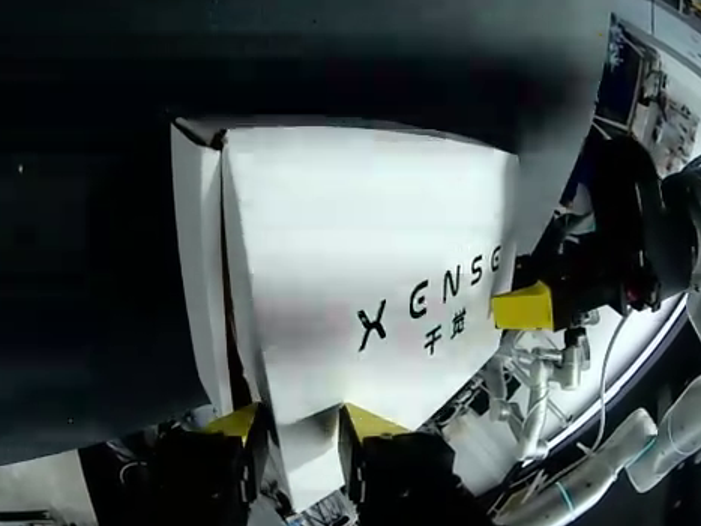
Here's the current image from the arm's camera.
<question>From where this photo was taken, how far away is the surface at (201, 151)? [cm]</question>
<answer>Roughly 6.6 centimeters.</answer>
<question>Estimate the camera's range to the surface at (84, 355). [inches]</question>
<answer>It's 4.1 inches away.</answer>
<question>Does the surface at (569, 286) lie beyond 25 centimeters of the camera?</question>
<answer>No</answer>
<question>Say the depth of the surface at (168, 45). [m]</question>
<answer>Depth: 0.071 meters.</answer>
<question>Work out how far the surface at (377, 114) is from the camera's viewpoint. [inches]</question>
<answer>The depth is 5.7 inches.</answer>
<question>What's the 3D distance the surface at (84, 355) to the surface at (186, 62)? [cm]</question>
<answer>The distance is about 13.4 centimeters.</answer>
